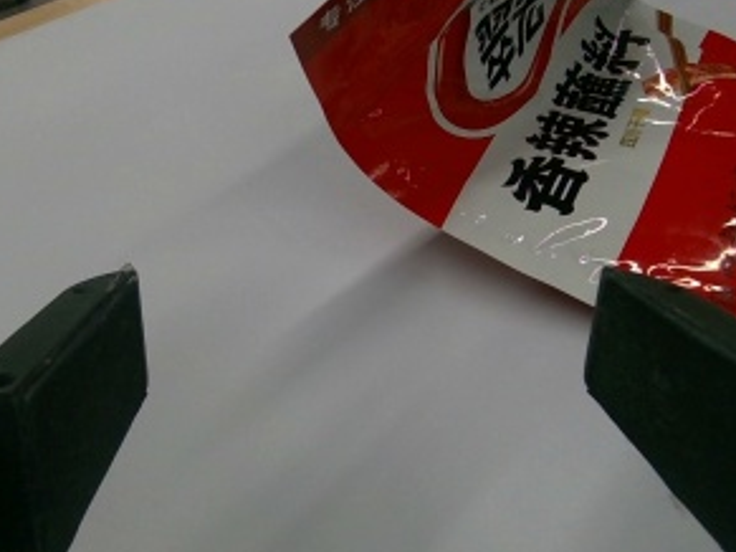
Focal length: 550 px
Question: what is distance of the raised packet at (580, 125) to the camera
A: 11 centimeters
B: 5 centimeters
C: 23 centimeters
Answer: C: 23 centimeters

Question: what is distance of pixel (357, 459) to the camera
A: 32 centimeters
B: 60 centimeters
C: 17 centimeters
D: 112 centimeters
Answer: C: 17 centimeters

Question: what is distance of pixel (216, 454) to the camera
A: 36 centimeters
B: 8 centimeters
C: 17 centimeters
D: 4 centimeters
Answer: C: 17 centimeters

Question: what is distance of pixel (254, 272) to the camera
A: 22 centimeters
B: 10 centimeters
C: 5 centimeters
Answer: A: 22 centimeters

